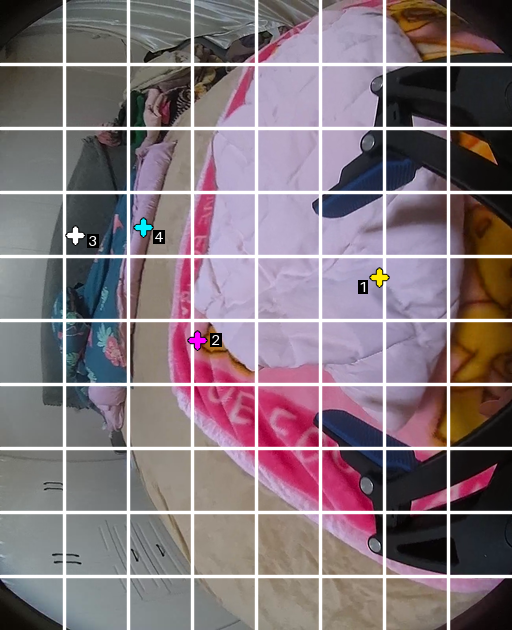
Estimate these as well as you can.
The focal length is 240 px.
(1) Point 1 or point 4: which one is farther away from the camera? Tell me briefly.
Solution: Between point 1 and point 4, the more distant from the lens is point 4.
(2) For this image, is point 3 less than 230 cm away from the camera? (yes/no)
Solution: Yes
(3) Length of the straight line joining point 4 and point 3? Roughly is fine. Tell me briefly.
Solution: The distance of point 4 from point 3 is about 92 cm.
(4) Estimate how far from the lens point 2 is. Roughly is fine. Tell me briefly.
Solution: In camera coordinates, point 2 has a depth of 42 cm.
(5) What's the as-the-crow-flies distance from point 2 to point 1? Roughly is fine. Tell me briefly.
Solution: The distance of point 2 from point 1 is about 35 cm.
